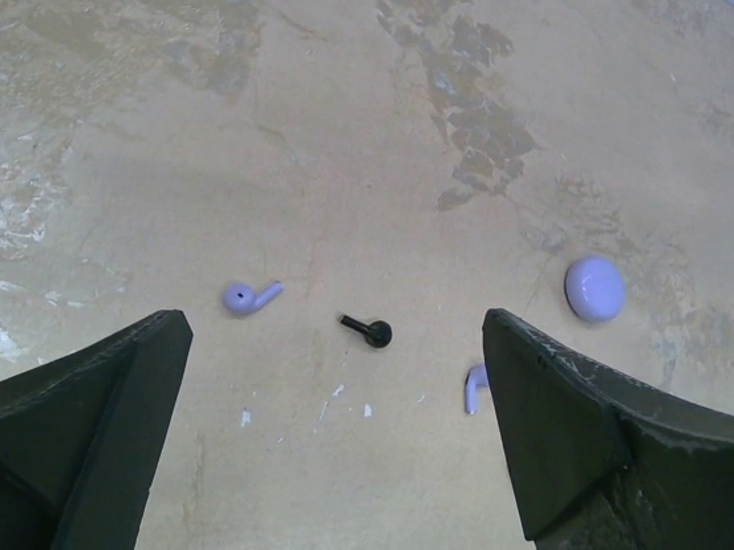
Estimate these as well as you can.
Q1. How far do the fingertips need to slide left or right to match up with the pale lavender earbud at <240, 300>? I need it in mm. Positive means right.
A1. -53

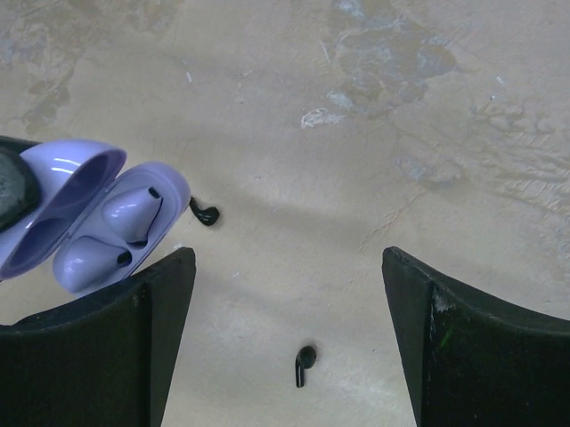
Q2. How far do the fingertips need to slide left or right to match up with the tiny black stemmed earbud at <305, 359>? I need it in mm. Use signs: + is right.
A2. 12

